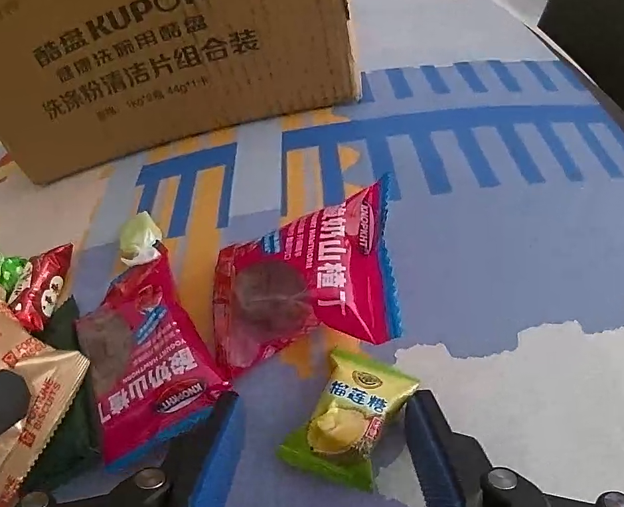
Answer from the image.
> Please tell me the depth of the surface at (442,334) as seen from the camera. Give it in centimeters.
13.5 cm.
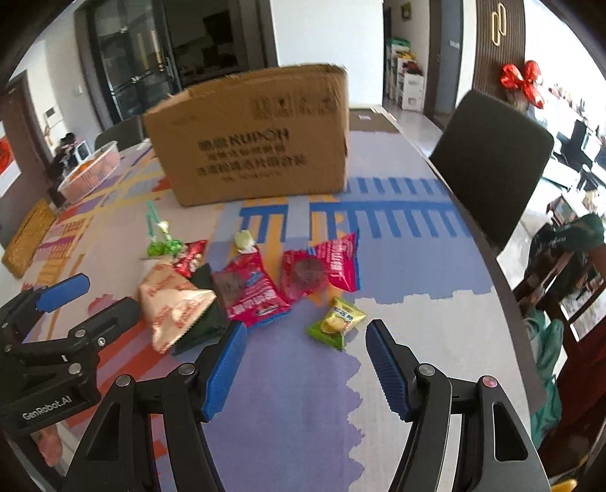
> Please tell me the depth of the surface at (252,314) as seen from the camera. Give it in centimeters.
17.8 cm.
